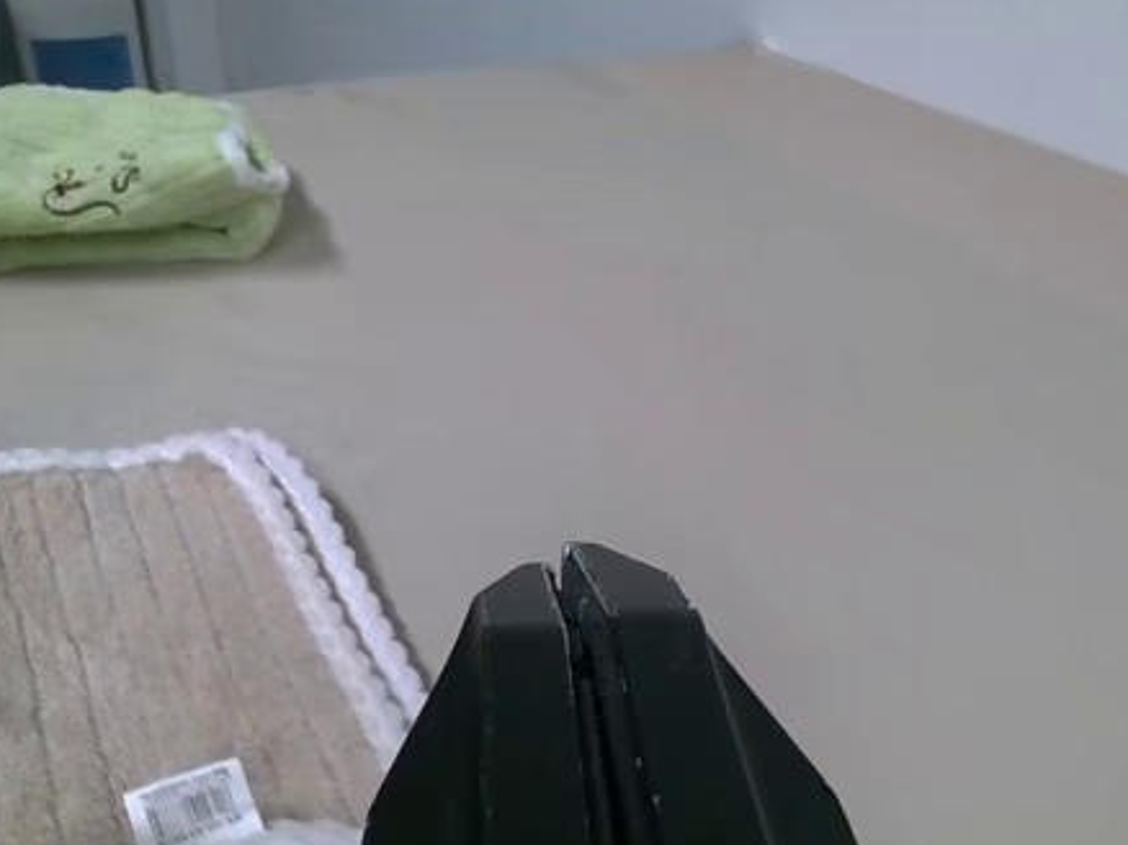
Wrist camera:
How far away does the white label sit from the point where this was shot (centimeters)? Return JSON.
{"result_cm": 21.4}
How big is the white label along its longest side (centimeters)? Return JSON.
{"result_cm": 2.5}
